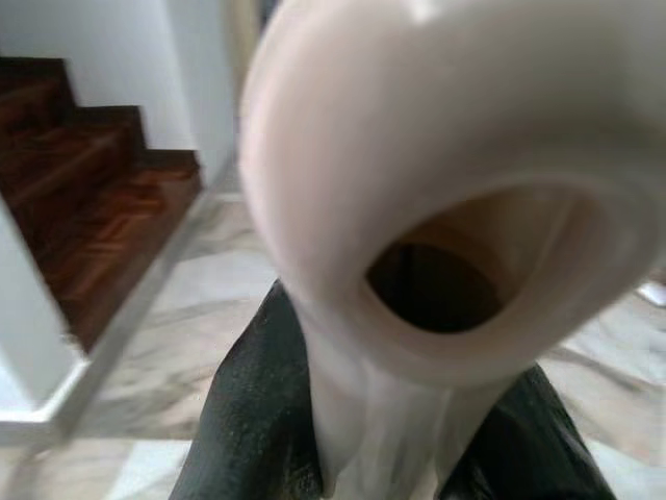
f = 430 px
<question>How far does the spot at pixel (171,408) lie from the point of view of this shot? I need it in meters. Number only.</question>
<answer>0.883</answer>
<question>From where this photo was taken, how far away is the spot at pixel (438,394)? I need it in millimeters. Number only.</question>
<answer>64</answer>
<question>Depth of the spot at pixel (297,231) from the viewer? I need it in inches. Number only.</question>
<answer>2.8</answer>
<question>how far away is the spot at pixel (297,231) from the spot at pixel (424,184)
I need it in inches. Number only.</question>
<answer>0.9</answer>
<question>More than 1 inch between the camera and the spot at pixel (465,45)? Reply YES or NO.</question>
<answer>YES</answer>
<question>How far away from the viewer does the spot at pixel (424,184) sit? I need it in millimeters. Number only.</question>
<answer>64</answer>
